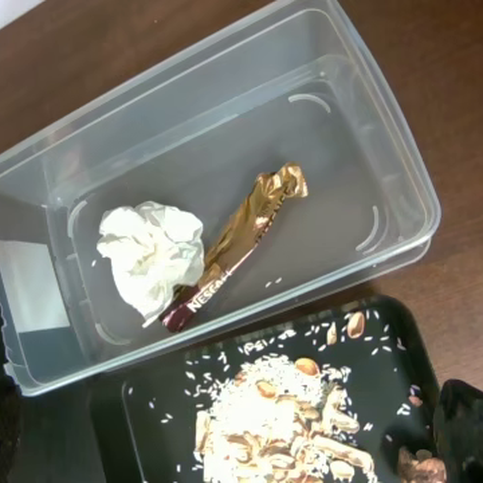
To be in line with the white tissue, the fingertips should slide 2.5 inches left.
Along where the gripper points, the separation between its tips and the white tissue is 9.8 inches.
